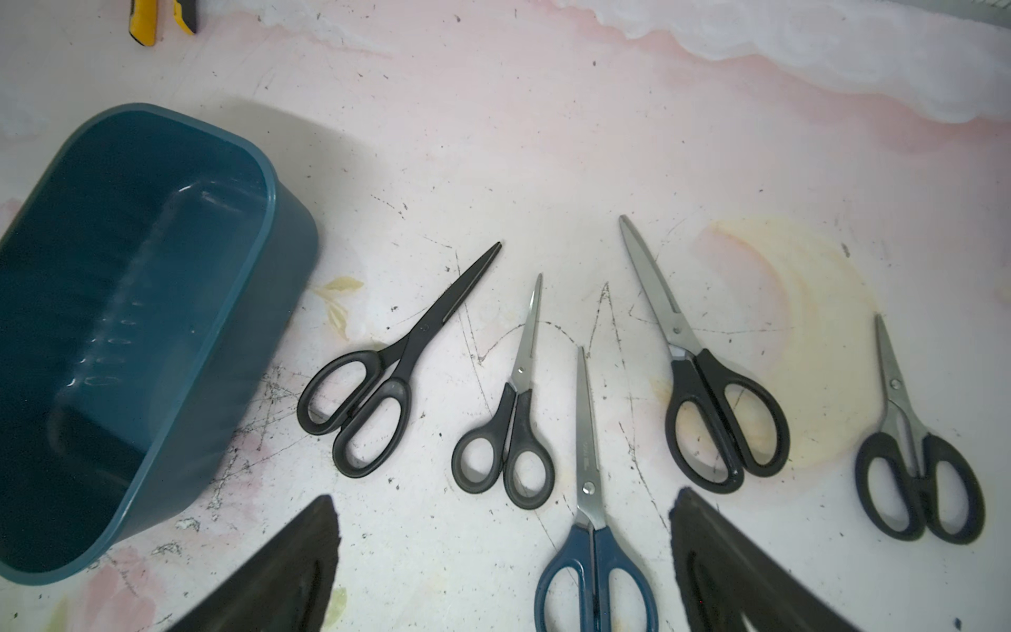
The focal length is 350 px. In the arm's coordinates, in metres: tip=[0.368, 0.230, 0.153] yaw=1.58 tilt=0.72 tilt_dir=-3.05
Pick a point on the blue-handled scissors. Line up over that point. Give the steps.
Blue-handled scissors: at (591, 554)
Spot straight below the gripper: (517, 453)
Offset right in the image ≈ 0.043 m
Offset up in the image ≈ -0.051 m
Image right, in the arm's axes = (cos(yaw), sin(yaw)) = (cos(1.58), sin(1.58)) = (-0.009, 1.000)
Image up, in the arm's axes = (-sin(yaw), cos(yaw)) = (-1.000, -0.009)
Move = offset right * image right + offset up * image up = 0.043 * (-0.009, 1.000) + (-0.051) * (-1.000, -0.009) = (0.051, 0.043) m
Target = tip + move = (0.368, 0.230) + (0.051, 0.043) = (0.419, 0.273) m
Length of the move = sqrt(0.051^2 + 0.043^2) = 0.067 m
Lined up already (within 0.02 m)? 0.067 >= 0.02, so no
